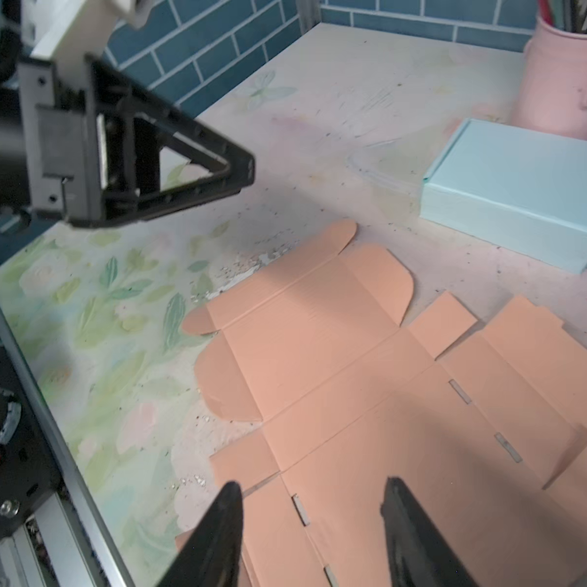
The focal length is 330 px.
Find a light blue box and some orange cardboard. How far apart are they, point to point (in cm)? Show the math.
Light blue box: pixel (532, 190), depth ~ 28.9 cm
Orange cardboard: pixel (314, 363), depth ~ 29.4 cm
Difference across the image ~ 23.8 cm
Depth difference = 29.4 - 28.9 = 0.5 cm
Total distance = sqrt(difference across the image**2 + depth difference**2) = sqrt(23.8**2 + 0.5**2) = 23.8 cm
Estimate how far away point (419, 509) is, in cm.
8.0
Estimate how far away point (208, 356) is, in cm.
32.0
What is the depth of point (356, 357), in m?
0.29
